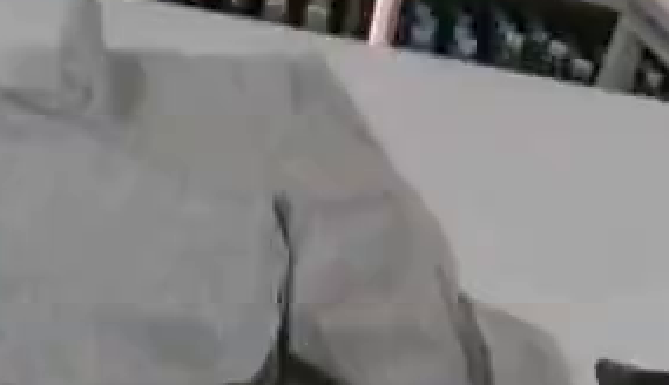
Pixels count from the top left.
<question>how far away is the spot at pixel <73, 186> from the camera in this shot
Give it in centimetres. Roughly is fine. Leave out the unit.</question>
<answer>34</answer>
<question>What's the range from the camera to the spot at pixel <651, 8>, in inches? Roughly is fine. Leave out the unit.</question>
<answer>39</answer>
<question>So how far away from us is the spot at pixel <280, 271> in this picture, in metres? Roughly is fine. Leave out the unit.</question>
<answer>0.31</answer>
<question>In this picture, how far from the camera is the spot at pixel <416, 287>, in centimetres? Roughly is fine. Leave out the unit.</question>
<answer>32</answer>
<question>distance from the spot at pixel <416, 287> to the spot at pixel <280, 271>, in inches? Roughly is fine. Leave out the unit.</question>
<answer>2</answer>
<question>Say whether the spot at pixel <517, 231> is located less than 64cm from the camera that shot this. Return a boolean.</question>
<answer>True</answer>
